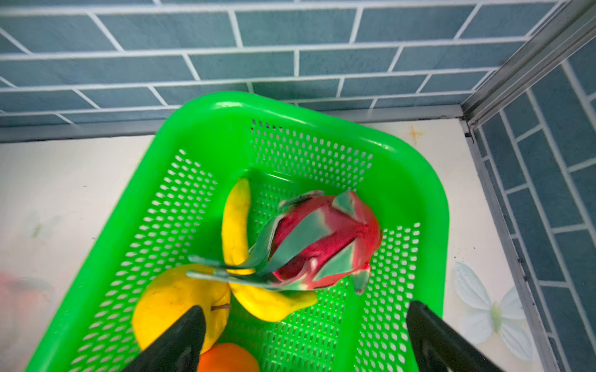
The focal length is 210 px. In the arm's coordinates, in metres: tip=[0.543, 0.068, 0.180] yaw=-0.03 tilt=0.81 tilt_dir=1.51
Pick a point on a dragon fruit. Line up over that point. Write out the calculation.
Dragon fruit: pixel (322, 238)
Where the gripper would land: (297, 292)
Gap right in the image ≈ 0.019 m
Gap up in the image ≈ 0.042 m
Image right, in the arm's axes = (cos(yaw), sin(yaw)) = (cos(-0.03), sin(-0.03)) = (1.000, -0.030)
Image up, in the arm's axes = (-sin(yaw), cos(yaw)) = (0.030, 1.000)
Move = gap right × image right + gap up × image up = 0.019 × (1.000, -0.030) + 0.042 × (0.030, 1.000) = (0.020, 0.041) m
Target = tip + move = (0.543, 0.068) + (0.020, 0.041) = (0.563, 0.109) m
Length of the move = √(0.020² + 0.041²) = 0.046 m
Lined up before moving (within 0.02 m)? 0.046 ≥ 0.02, so no
